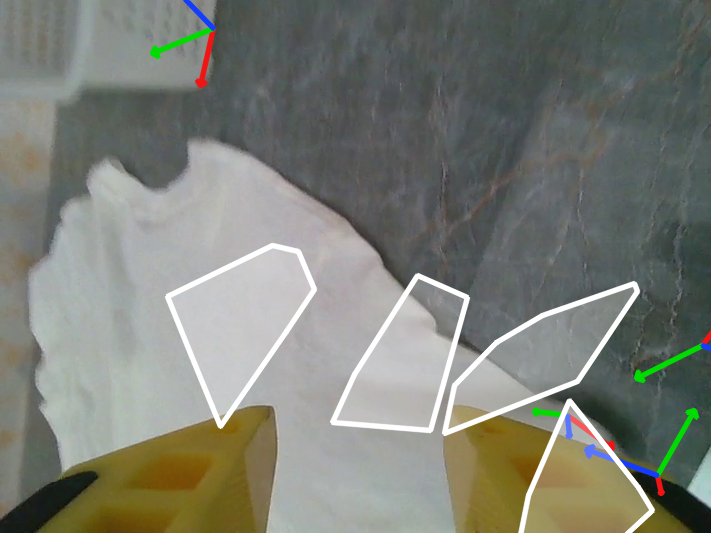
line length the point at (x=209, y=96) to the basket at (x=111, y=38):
0.088 m
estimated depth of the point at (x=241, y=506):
0.070 m
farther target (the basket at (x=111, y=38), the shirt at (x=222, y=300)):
The shirt
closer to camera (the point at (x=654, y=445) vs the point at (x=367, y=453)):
The point at (x=654, y=445)
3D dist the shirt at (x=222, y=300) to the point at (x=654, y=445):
0.281 m
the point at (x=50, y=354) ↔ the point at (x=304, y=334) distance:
0.463 m
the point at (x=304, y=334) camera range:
0.284 m
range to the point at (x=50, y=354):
0.558 m
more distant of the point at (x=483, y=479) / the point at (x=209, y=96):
The point at (x=209, y=96)
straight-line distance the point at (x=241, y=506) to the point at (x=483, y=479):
0.039 m
